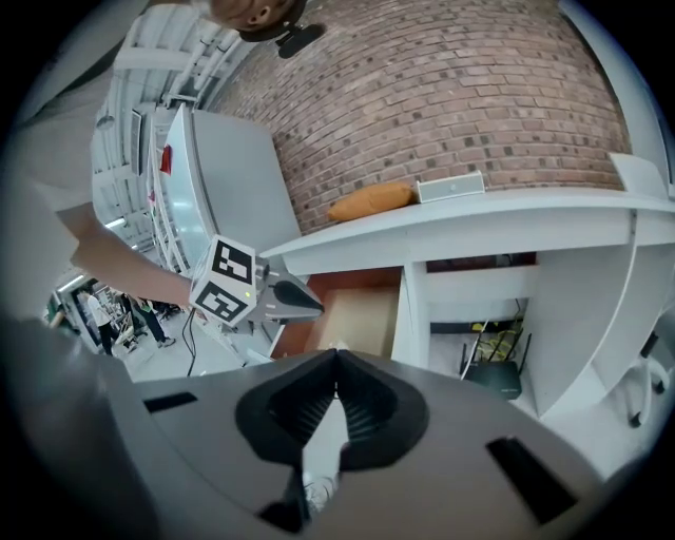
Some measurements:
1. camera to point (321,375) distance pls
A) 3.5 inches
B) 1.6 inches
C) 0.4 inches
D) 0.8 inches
A)
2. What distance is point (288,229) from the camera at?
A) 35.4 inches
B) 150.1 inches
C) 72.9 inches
A)
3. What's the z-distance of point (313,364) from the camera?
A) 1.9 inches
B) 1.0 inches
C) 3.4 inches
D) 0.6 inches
C)
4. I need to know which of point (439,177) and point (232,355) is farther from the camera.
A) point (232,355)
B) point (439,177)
A)
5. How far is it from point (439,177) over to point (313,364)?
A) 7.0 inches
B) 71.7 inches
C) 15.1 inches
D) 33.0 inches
D)
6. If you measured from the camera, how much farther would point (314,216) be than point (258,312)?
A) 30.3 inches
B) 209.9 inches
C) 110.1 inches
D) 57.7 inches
A)
